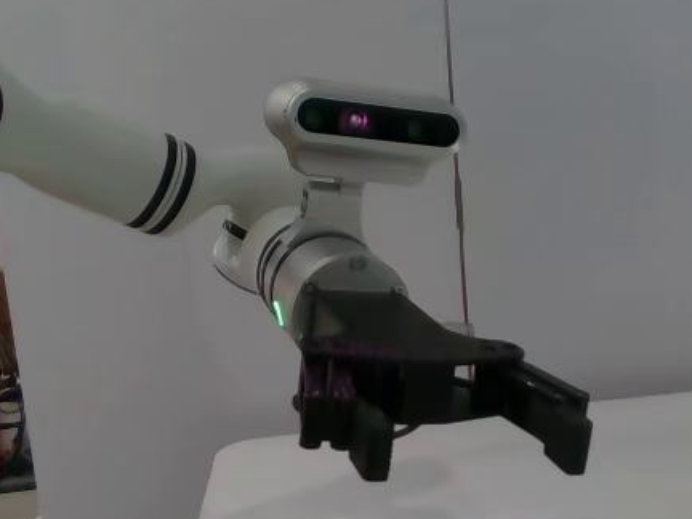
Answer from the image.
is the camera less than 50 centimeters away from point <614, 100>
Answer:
No
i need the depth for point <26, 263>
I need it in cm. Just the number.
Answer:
84.5
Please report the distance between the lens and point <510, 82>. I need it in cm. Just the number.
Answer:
80.3
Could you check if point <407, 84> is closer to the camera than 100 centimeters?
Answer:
Yes
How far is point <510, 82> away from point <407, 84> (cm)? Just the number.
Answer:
8.6
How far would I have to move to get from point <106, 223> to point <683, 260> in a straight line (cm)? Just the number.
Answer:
49.5
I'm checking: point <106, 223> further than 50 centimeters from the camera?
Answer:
Yes
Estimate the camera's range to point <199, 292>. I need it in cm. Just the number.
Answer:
84.6
